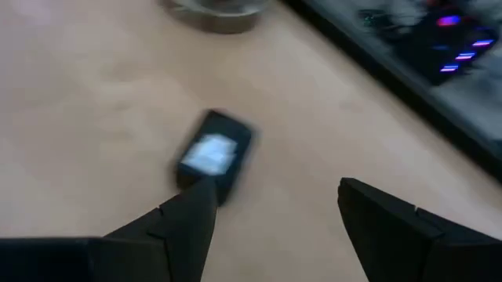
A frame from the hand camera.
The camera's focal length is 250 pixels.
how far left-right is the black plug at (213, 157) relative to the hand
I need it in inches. Probably 1.2 inches left.
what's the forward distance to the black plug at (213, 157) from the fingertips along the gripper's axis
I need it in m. 0.019 metres forward.
